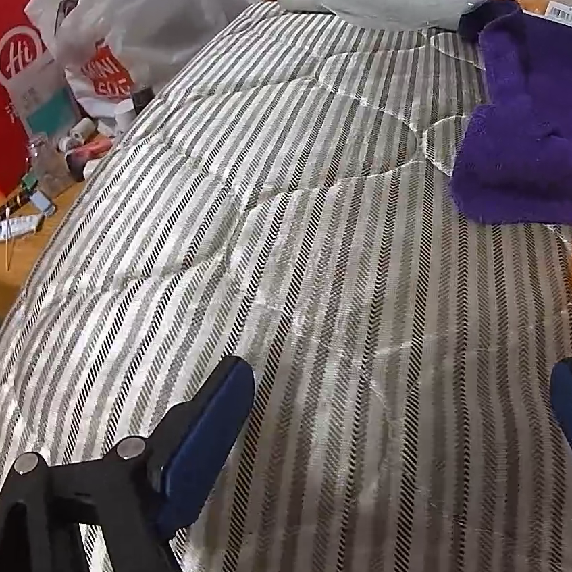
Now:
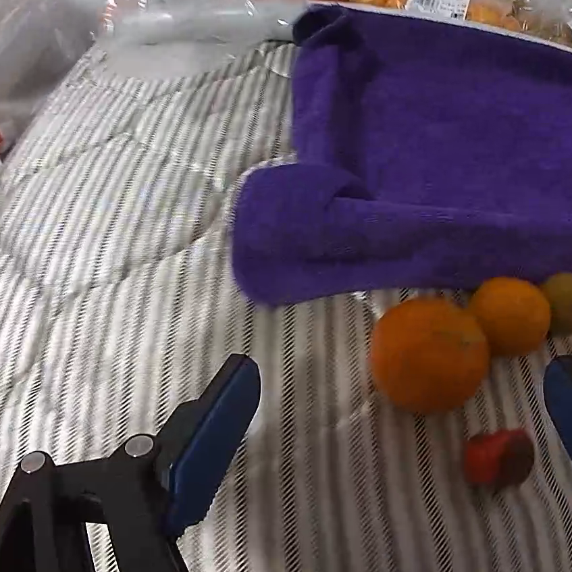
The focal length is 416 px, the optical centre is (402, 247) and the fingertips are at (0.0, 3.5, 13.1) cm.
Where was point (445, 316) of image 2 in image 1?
out of view
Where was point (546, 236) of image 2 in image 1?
out of view
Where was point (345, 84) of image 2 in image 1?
[522, 65]
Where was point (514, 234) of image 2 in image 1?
out of view
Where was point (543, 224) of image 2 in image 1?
out of view
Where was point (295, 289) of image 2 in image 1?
[502, 211]
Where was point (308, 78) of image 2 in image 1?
[494, 54]
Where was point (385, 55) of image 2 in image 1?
[541, 52]
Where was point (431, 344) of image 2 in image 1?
out of view
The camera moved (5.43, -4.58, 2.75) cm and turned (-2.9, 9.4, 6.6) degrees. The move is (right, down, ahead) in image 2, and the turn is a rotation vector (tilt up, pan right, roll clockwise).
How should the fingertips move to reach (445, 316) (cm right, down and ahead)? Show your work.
In image 1: out of view, so can't triangulate
Depth by eye ≈ 13.6 cm
Right of the camera = (x - centre x) × depth / focal length = (445 - 402) × 13.6 / 416 = 1.4 cm
Down from the camera = (y - centre y) × depth / focal length = (316 - 247) × 13.6 / 416 = 2.3 cm
From the fingertips = (right, down, depth) - fingertips = (1.4, 2.3, 13.6) - (0.0, 3.5, 13.1) = (1.4, -1.2, 0.5) cm
Between the fingers? maybe
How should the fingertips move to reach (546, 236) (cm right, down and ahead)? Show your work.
In image 1: out of view, so can't triangulate
Depth by eye ≈ 16.2 cm
Right of the camera ≈ 5.9 cm
Down from the camera ≈ -0.5 cm
From the fingertips = (right, down, depth) - fingertips = (5.9, -0.5, 16.2) - (0.0, 3.5, 13.1) = (5.9, -4.0, 3.1) cm
Between the fingers? no
